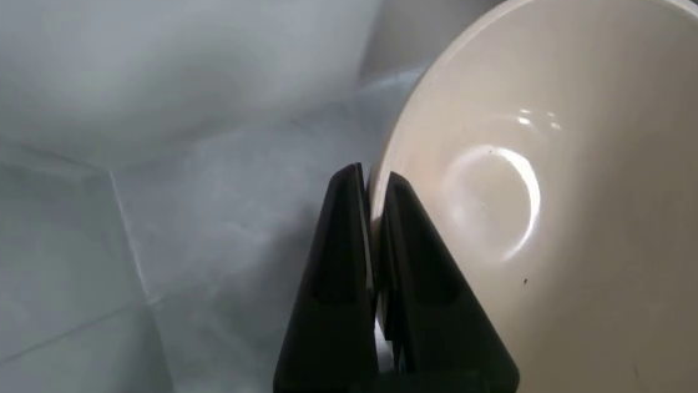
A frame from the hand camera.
Query: camera to the spot at pixel (84, 291) distance pls
(Unit: millimeters)
Result: 522
Query: What is the depth value of the spot at pixel (588, 141) in millimeters?
Result: 164
Query: Give me the depth of the spot at pixel (125, 23). (Unit: millimeters)
Result: 291
Query: Depth estimate for the spot at pixel (64, 262), please. (Unit: millimeters)
Result: 498
Query: Could you work out the distance between the spot at pixel (84, 291) and the spot at pixel (16, 200) in millimeters?
Result: 146
